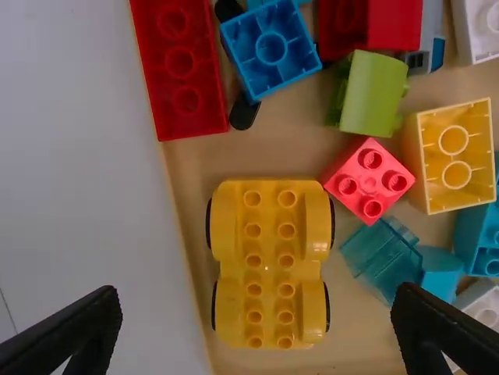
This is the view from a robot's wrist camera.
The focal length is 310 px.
In the gripper's own coordinates, how far up or down is the yellow block located at <426, 169> from its approach axis? (in centimetres) Answer: 1.7 up
Along the gripper's pointing direction, how far is the fingertip plane from the coral block located at <368, 180>? (in centimetres) Leave out the unit. Answer: 6.4
Given the gripper's current pointing direction, how far ahead of the fingertips is the yellow block located at <426, 169>? (in centimetres) Leave out the unit. Answer: 6.8
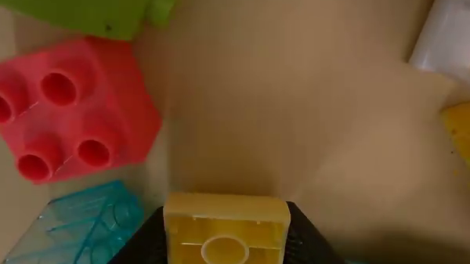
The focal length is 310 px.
In the gripper's own coordinates, how far up or down is the red block located at <74, 107> from its approach axis? (in centimetres) Answer: 4.3 up
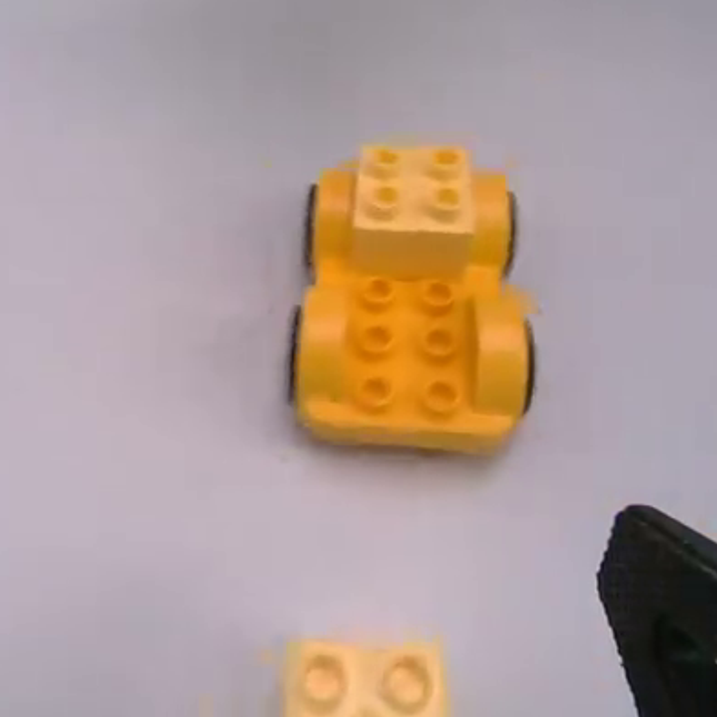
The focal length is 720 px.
In the gripper's own coordinates, how far up or down is the paler yellow block located at <413, 221> from its approach axis? (in centimetres) Answer: 0.6 up
